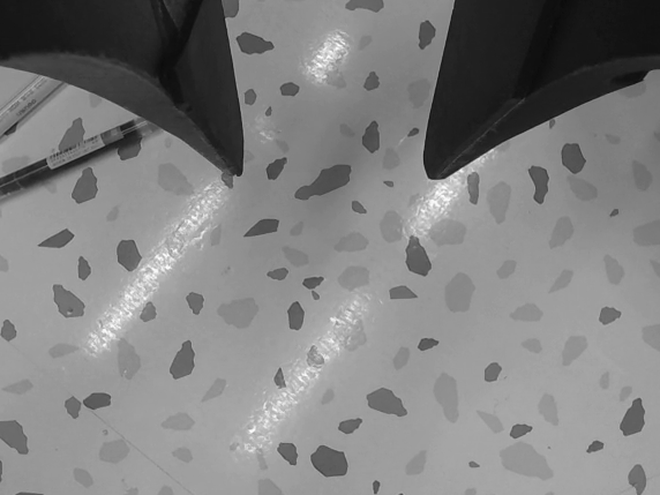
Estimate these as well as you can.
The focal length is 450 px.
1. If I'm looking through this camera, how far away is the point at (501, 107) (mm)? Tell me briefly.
Somewhere near 89mm.
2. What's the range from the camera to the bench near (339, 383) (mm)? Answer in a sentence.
The bench near (339, 383) sits about 226mm away.
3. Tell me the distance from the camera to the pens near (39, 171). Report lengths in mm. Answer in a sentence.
It's 218mm away.
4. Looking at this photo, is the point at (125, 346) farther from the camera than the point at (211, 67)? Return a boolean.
true
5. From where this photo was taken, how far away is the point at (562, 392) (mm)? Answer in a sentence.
The camera is 230mm from the point at (562, 392).
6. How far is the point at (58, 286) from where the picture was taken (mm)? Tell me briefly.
Somewhere near 224mm.
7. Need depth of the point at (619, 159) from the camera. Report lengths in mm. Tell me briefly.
235mm, roughly.
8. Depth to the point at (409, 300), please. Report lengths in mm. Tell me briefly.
229mm from the camera.
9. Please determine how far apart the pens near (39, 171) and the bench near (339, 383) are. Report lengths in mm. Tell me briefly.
roughly 185mm
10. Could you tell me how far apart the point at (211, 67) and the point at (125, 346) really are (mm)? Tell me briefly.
Straight line: 171mm.
